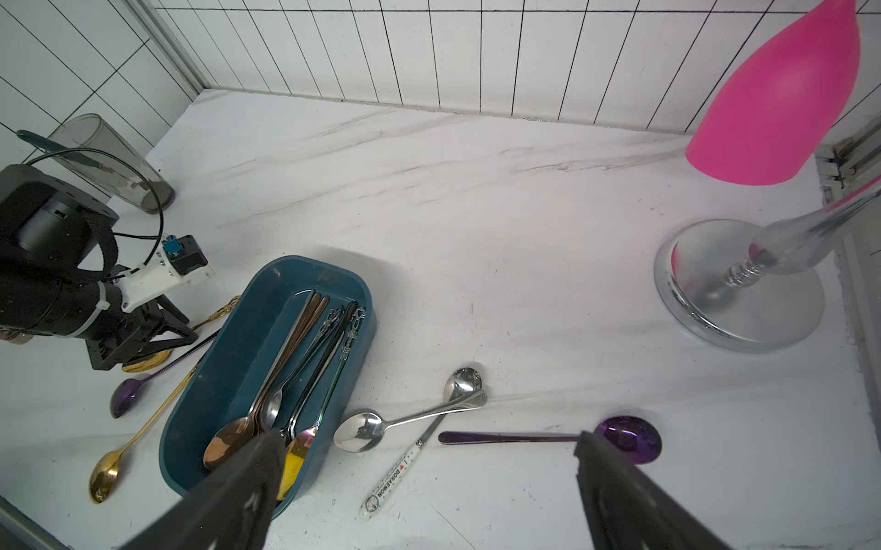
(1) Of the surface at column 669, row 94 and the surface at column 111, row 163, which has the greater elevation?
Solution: The surface at column 111, row 163 is higher.
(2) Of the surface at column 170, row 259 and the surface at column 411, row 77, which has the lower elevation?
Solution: The surface at column 411, row 77 is lower.
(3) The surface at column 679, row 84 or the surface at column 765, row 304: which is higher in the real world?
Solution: It's the surface at column 679, row 84.
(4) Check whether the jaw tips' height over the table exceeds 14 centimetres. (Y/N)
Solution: Y
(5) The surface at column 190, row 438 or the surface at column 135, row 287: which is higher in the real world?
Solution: The surface at column 135, row 287 is higher.
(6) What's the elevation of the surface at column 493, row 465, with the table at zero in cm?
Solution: Its height is 0.0 centimetres.
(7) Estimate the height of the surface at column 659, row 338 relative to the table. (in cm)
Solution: It's 0.0 centimetres up.
